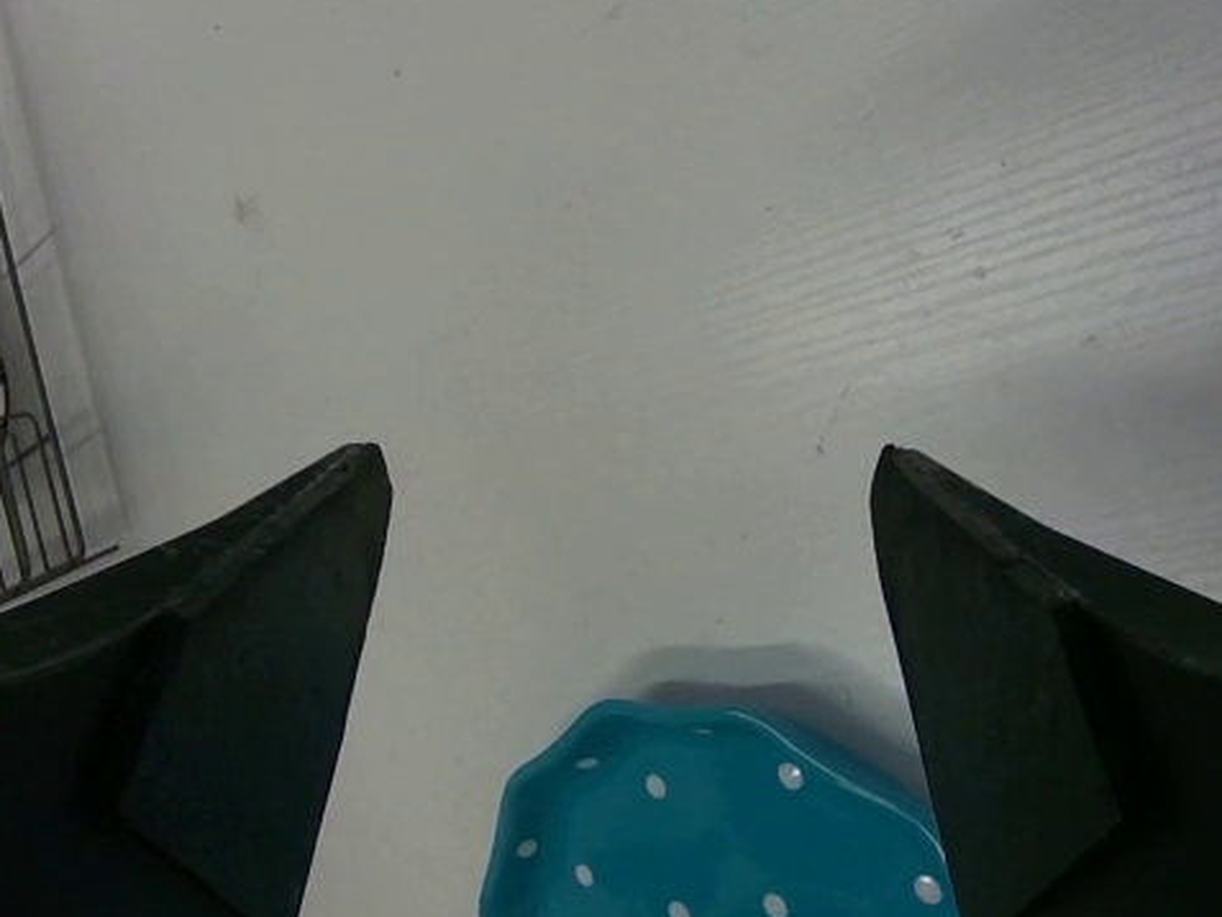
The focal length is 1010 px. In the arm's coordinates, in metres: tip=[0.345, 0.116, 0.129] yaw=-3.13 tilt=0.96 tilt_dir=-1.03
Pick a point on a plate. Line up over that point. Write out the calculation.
Plate: pixel (726, 828)
Going straight down, the gripper lands at: (935, 378)
Offset right in the image ≈ -0.056 m
Offset up in the image ≈ -0.133 m
Image right, in the arm's axes = (cos(yaw), sin(yaw)) = (cos(-3.13), sin(-3.13)) = (-1.000, -0.012)
Image up, in the arm's axes = (-sin(yaw), cos(yaw)) = (0.012, -1.000)
Move = offset right × image right + offset up × image up = -0.056 × (-1.000, -0.012) + (-0.133) × (0.012, -1.000) = (0.054, 0.134) m
New position = tip + move = (0.345, 0.116) + (0.054, 0.134) = (0.399, 0.250) m
Distance to move = √(0.054² + 0.134²) = 0.144 m
Lined up before the move (within 0.02 m)? 0.144 ≥ 0.02, so no
